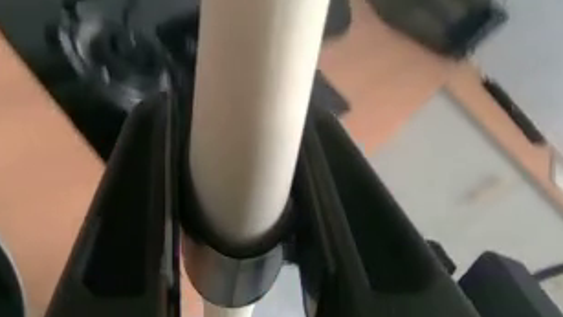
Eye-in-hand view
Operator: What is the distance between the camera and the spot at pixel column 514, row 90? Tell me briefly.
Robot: Somewhere near 6.2 feet.
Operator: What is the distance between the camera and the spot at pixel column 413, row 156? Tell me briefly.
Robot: Somewhere near 5.3 feet.
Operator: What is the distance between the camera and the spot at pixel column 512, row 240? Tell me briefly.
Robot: Somewhere near 5.3 feet.
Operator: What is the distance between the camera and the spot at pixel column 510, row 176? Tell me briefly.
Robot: Somewhere near 5.3 feet.
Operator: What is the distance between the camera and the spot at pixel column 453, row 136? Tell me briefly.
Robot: Somewhere near 5.4 feet.
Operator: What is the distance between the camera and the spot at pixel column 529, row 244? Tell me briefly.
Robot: Somewhere near 5.3 feet.
